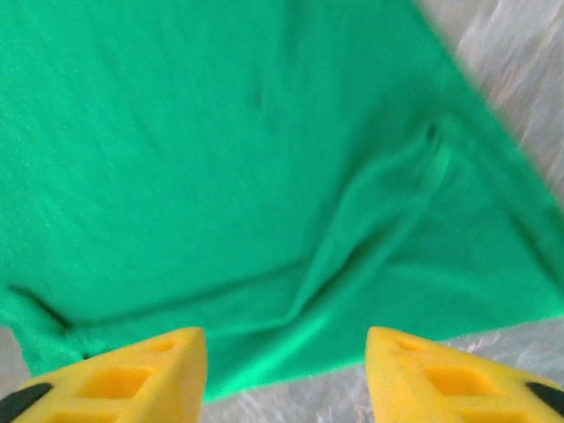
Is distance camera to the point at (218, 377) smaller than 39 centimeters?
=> Yep
